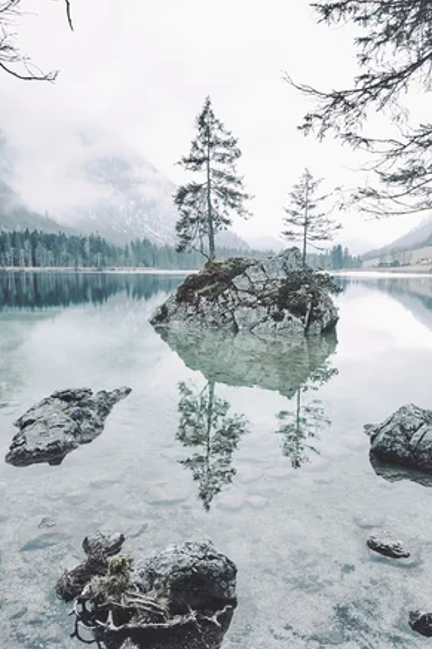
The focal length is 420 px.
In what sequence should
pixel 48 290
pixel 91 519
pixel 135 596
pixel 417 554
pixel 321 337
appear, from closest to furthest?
pixel 135 596
pixel 417 554
pixel 91 519
pixel 321 337
pixel 48 290

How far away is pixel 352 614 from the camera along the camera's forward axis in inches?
188

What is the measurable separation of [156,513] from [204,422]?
4.83 meters

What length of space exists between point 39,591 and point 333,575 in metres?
3.97

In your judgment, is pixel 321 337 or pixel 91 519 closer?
pixel 91 519

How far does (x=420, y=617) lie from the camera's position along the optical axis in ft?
15.0

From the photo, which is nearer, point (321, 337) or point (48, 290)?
point (321, 337)

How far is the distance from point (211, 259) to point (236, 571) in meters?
29.8

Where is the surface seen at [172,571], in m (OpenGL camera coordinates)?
(-0.55, -3.20, -5.19)

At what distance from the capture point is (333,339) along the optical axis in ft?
89.2

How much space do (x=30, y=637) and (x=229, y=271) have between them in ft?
94.7

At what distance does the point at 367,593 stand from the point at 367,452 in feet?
16.2

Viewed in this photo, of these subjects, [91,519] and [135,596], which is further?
[91,519]

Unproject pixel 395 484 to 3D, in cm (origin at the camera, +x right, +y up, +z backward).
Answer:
(371, -331, -817)

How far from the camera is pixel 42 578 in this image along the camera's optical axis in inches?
221

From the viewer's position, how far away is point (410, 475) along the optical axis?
860 centimetres

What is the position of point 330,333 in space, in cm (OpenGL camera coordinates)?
(814, -72, -2944)

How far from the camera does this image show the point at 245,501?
24.9 feet

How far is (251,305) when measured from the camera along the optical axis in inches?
1194

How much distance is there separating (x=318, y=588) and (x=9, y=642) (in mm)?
3764

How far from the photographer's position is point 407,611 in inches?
189

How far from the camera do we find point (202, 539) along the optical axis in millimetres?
5804

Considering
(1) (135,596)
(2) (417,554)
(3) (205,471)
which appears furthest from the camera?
(3) (205,471)
